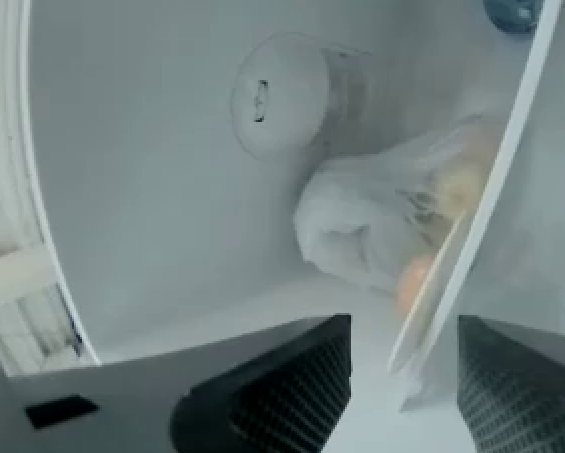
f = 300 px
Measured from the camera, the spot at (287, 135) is 11.6in away.
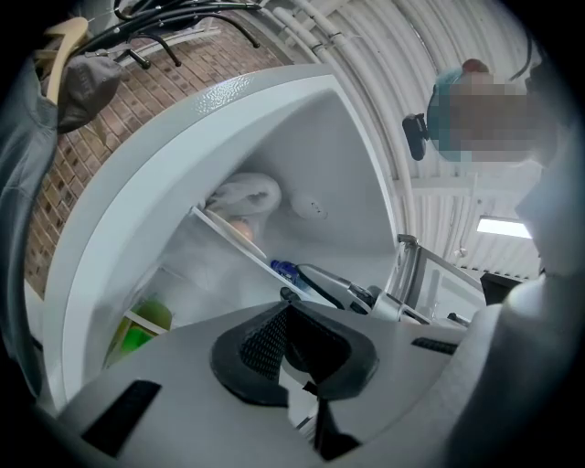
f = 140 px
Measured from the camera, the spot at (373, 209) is 10.7in away.
